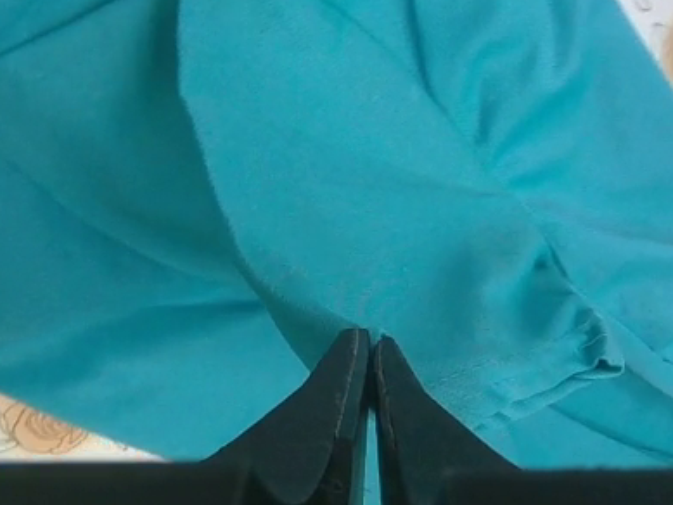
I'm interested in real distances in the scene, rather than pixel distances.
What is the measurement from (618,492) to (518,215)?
218mm

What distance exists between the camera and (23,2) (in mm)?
177

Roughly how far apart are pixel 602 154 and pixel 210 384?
0.169 m

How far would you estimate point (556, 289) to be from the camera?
24.7cm

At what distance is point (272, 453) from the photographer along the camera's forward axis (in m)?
0.081

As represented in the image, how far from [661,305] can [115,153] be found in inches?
9.18

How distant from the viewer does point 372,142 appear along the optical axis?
209mm

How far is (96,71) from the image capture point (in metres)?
0.185

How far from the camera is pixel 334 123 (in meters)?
0.202

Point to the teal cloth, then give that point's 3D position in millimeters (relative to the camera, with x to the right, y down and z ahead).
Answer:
(352,140), at (5, -34, 206)

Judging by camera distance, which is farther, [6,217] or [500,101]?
[500,101]

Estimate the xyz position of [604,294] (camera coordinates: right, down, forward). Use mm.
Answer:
(111, 18, 274)

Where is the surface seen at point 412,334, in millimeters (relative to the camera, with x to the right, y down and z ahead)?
(25, 27, 218)

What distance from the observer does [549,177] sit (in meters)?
0.248

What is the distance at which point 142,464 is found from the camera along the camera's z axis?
0.112ft

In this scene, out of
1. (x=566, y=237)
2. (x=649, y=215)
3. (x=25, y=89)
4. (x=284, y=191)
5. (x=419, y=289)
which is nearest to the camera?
(x=25, y=89)

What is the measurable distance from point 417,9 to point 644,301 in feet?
0.545

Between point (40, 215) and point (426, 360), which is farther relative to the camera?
point (426, 360)
